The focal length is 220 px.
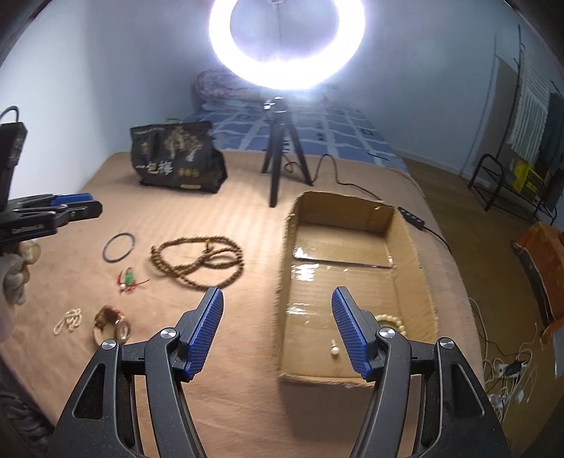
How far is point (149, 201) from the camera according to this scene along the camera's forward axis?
406mm

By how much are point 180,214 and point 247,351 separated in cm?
27.6

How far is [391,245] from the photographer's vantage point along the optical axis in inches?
12.38

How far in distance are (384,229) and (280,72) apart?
31.8cm

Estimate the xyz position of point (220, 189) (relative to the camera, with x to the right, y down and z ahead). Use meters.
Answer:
(-0.120, -0.094, 0.440)

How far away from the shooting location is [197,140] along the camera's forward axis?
0.371 m

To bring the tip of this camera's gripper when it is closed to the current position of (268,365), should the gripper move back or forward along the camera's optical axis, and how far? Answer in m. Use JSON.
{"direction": "forward", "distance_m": 0.077}

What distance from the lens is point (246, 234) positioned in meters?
0.347

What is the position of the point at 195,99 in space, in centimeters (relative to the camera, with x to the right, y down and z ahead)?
(-46.1, -75.9, 98.6)

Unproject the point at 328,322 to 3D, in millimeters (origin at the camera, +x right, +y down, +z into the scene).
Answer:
(61, 105, 240)

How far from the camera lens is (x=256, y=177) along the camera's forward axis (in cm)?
47.8

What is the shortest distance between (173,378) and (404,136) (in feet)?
6.116

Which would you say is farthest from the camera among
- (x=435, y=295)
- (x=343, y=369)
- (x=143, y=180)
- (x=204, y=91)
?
(x=204, y=91)

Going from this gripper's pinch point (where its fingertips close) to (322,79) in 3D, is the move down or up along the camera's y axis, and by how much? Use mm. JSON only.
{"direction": "up", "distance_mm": 282}

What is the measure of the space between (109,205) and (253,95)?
90.5 centimetres

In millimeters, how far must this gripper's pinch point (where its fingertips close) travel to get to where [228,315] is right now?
146

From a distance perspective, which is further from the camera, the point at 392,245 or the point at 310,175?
the point at 310,175

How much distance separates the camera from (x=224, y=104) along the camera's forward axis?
0.994m

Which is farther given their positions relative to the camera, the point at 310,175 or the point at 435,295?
the point at 310,175

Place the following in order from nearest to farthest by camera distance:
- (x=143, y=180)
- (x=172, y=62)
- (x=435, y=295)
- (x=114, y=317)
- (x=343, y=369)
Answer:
1. (x=343, y=369)
2. (x=114, y=317)
3. (x=435, y=295)
4. (x=143, y=180)
5. (x=172, y=62)

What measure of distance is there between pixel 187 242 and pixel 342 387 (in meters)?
0.301

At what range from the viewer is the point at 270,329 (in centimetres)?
23.7

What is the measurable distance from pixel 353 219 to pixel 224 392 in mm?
310

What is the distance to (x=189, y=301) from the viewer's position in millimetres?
256

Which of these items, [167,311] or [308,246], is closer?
[167,311]

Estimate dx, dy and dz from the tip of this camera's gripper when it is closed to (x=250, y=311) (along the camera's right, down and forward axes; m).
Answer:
(-0.034, 0.058, 0.124)

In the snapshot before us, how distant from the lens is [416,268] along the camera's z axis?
0.773 feet
